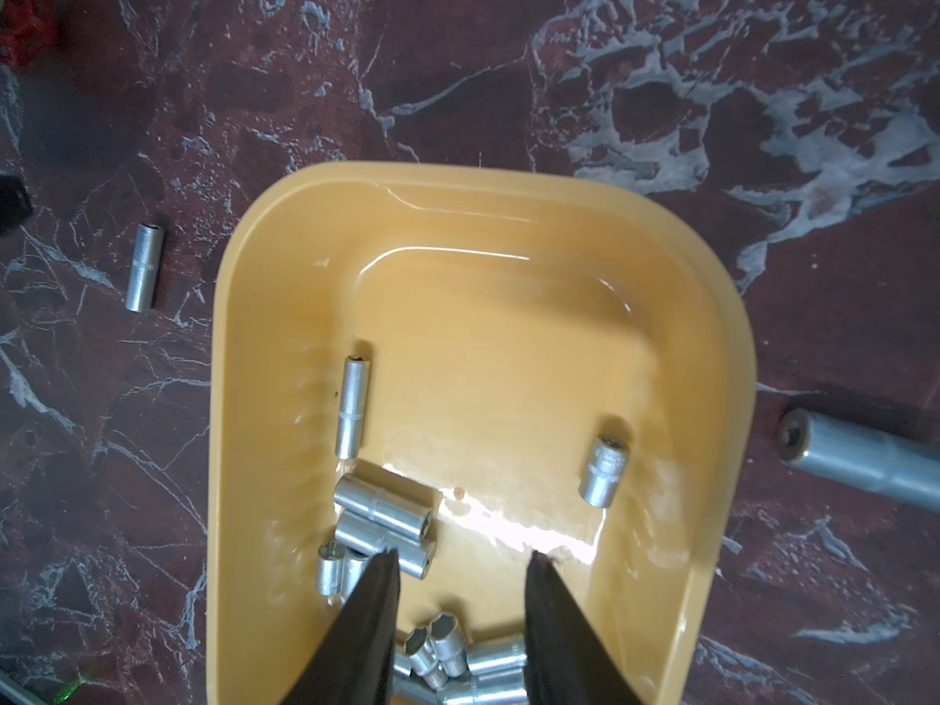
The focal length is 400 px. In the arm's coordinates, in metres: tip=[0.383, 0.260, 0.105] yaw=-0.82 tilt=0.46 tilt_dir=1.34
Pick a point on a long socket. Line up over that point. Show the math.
Long socket: at (879, 466)
Where the gripper would land: (511, 449)
Gap right in the image ≈ 0.123 m
Gap up in the image ≈ 0.012 m (as if seen from straight overhead; perspective puts the point's pixel below the landing spot)
Image right, in the arm's axes = (cos(yaw), sin(yaw)) = (cos(-0.82), sin(-0.82)) = (0.682, -0.731)
Image up, in the arm's axes = (-sin(yaw), cos(yaw)) = (0.731, 0.682)
Move = gap right × image right + gap up × image up = 0.123 × (0.682, -0.731) + 0.012 × (0.731, 0.682) = (0.093, -0.082) m
New position = tip + move = (0.383, 0.260) + (0.093, -0.082) = (0.476, 0.178) m
Distance to move = √(0.093² + (-0.082)²) = 0.124 m
Lined up before the move (within 0.02 m)? 0.124 ≥ 0.02, so no
